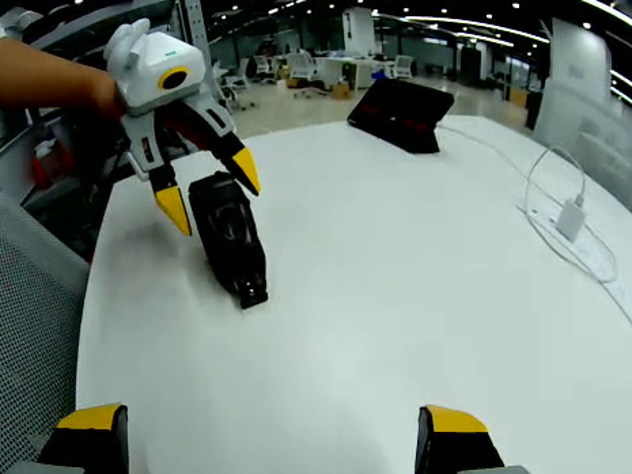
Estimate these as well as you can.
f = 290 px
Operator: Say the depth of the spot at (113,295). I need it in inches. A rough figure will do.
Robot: 9
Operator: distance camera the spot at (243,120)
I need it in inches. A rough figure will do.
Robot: 122
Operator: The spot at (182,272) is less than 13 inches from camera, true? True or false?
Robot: True.
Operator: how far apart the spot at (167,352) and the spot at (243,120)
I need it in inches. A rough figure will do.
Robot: 132
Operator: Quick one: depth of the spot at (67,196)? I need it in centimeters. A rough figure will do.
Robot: 90
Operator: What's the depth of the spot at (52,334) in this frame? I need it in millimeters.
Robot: 181
